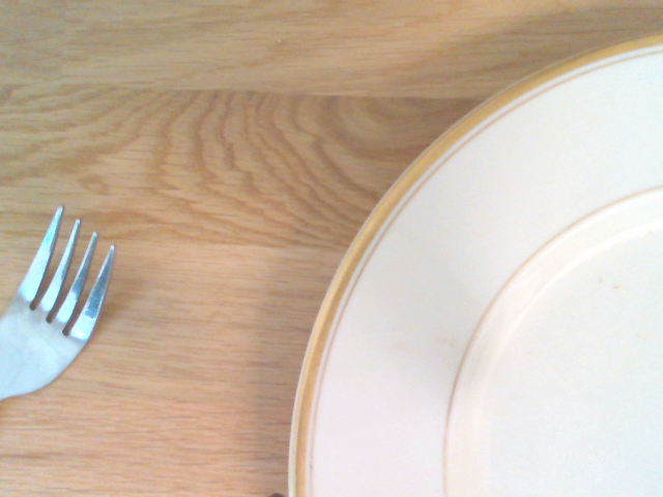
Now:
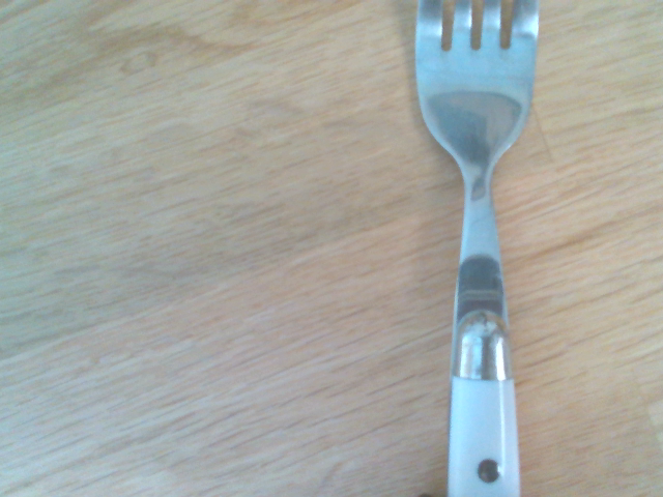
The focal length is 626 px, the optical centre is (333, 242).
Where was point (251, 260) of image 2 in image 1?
out of view
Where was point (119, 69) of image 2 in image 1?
out of view
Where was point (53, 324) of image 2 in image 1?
out of view
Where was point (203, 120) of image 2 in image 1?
out of view
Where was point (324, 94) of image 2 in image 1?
out of view
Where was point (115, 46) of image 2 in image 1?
out of view
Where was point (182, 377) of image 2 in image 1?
out of view
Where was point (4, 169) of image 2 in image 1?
out of view
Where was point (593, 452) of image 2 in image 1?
out of view
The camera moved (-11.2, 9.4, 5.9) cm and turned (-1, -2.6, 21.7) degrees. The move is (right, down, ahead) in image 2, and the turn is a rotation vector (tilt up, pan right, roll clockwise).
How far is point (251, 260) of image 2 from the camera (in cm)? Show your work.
In image 1: out of view, so can't triangulate
Depth ≈ 15.3 cm
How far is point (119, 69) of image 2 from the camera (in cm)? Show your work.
In image 1: out of view, so can't triangulate
Depth ≈ 15.7 cm
